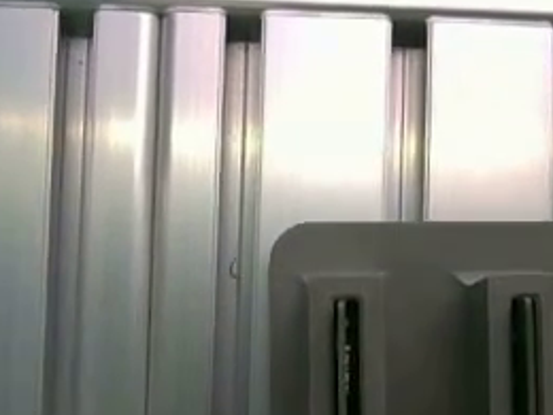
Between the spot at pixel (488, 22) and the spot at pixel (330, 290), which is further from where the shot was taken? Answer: The spot at pixel (488, 22), I'd say.
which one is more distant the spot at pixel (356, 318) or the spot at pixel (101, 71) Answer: The spot at pixel (101, 71), I'd say.
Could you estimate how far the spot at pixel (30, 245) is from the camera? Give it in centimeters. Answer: Depth: 20.2 cm.
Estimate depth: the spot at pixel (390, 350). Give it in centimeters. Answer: Close to 18.6 cm.
